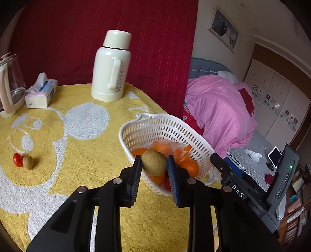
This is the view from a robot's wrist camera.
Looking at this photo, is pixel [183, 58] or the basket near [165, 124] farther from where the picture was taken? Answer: Pixel [183, 58], it's more distant.
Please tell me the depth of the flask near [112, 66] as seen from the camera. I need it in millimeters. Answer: Roughly 308 mm.
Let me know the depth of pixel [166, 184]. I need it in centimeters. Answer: 18.3 cm from the camera.
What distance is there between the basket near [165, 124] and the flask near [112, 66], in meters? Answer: About 0.235 m, straight-line.
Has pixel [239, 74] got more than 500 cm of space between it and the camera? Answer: No
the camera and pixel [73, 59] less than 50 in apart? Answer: Yes
